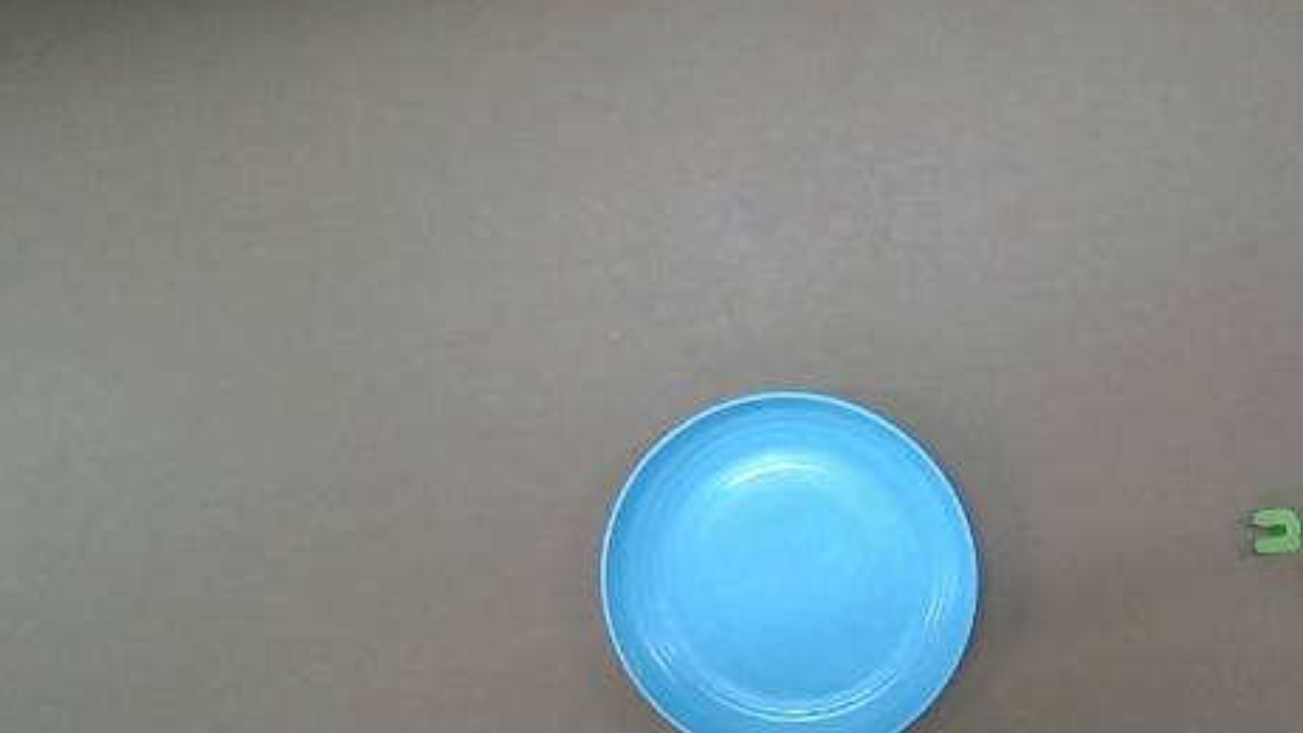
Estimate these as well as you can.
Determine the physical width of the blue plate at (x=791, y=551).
Approximately 20 cm.

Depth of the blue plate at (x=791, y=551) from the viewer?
Approximately 59 cm.

